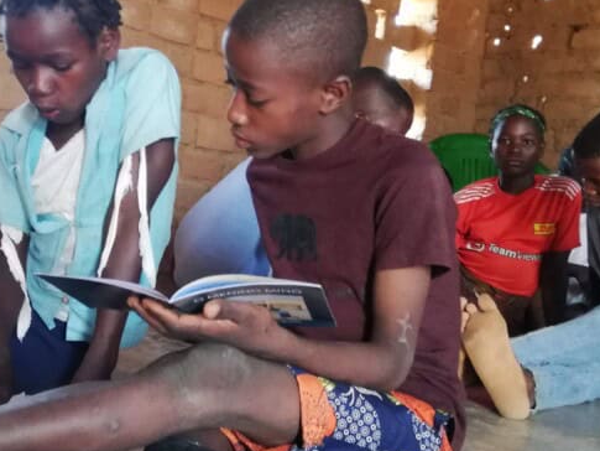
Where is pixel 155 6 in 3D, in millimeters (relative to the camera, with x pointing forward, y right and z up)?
(4432, -675, 1020)

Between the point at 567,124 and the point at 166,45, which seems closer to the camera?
the point at 166,45

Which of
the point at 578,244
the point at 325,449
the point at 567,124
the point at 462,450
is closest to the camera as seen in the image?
the point at 325,449

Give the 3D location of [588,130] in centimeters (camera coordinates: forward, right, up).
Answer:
(342, 98, 33)

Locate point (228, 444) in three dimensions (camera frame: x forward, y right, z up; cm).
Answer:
(168, -13, -38)

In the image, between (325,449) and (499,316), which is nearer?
(325,449)

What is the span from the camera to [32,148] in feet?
6.72

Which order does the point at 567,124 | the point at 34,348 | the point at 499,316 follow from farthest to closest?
1. the point at 567,124
2. the point at 499,316
3. the point at 34,348

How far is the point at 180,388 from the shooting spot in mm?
1440

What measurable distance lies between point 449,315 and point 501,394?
1290mm

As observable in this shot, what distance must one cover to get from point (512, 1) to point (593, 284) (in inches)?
146

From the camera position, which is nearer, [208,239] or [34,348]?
[34,348]

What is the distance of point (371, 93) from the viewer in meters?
3.34

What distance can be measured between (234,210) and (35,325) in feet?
2.94

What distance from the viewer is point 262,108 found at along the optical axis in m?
1.73

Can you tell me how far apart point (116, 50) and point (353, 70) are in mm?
556

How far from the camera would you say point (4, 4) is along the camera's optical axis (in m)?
1.92

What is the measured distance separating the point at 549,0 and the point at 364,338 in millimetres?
5605

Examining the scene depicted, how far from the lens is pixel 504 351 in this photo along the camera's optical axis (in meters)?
2.96

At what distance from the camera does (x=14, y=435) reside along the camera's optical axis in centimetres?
130

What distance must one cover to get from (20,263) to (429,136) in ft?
15.1

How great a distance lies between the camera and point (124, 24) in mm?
4228

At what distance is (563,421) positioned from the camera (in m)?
3.09
